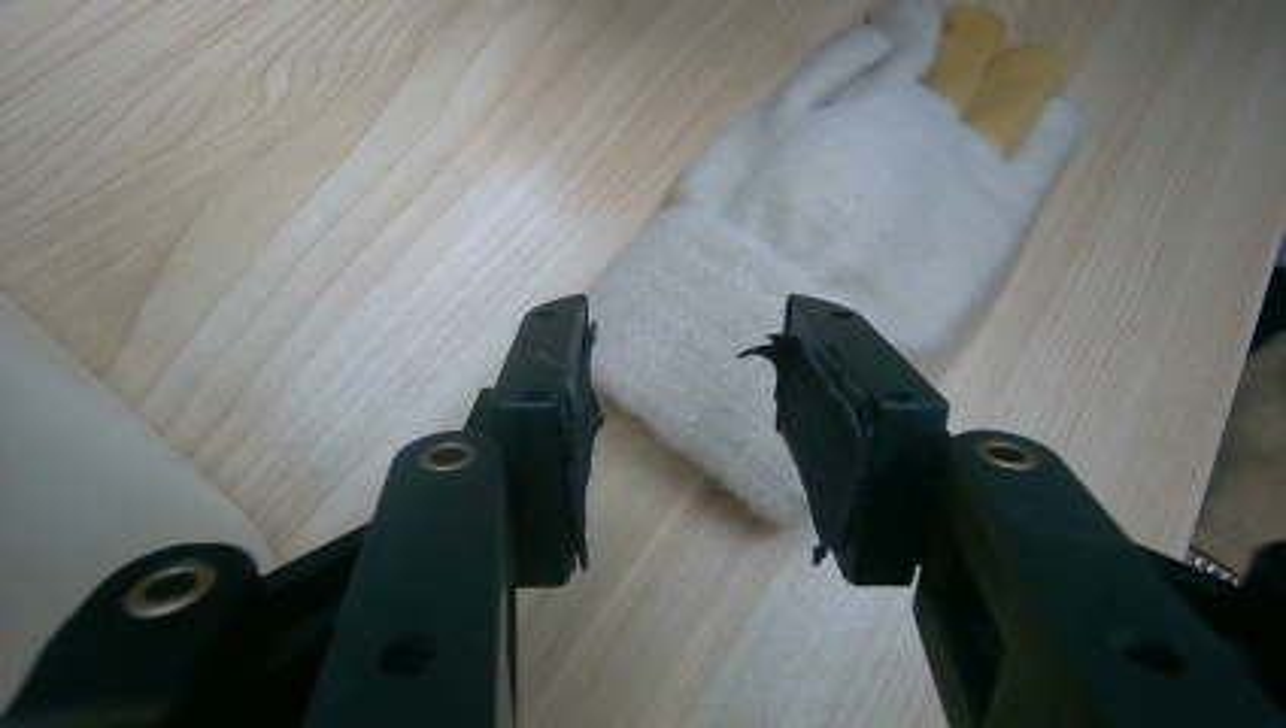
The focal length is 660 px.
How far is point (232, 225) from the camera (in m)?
0.174
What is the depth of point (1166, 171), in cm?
22.2
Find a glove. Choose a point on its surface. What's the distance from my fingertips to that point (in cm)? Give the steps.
Where the fingertips would meet: at (672, 335), depth ≈ 10.8 cm
Glove: at (850, 204), depth ≈ 17.7 cm
Forward = object depth - fingertip depth = 17.7 - 10.8 = 6.9 cm
Right of the fingertips ≈ 5.1 cm
Down from the fingertips ≈ -3.8 cm
Distance = sqrt(forward^2 + right^2 + down^2) = sqrt(6.9^2 + 5.1^2 + (-3.8)^2) = 9.4 cm
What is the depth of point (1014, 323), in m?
0.189
